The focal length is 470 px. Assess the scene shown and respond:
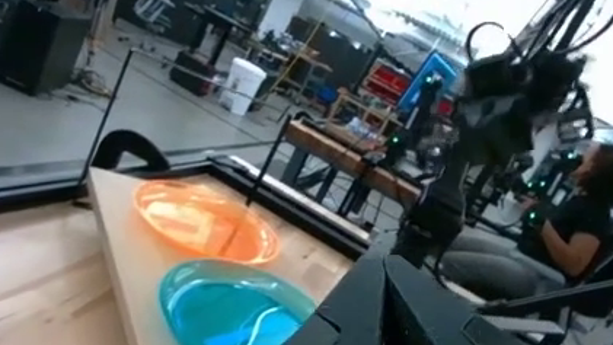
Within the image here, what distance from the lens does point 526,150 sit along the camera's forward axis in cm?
47.3

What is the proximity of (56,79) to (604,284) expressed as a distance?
3.677 metres

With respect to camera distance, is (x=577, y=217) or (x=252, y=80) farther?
(x=252, y=80)

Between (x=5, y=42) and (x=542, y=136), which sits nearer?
(x=542, y=136)

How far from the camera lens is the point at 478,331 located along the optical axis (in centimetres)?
6.6

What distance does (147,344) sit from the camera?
0.318 metres

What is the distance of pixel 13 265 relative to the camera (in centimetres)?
39.7

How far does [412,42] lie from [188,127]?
2377mm

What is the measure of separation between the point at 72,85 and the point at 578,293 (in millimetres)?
3983

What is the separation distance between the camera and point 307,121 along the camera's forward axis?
199.5cm

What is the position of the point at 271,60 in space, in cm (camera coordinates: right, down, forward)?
(-35.1, -116.0, 500.3)

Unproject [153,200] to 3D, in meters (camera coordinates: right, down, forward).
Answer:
(-0.162, 0.030, 0.517)

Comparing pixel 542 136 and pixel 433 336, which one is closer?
pixel 433 336

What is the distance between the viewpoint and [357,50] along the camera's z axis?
4.827m

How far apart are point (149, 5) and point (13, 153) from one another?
302.6 centimetres

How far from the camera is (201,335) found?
34.5 cm

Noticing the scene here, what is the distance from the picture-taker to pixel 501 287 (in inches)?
73.22

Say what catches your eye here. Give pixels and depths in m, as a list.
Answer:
- person (588, 220): 1.841 m
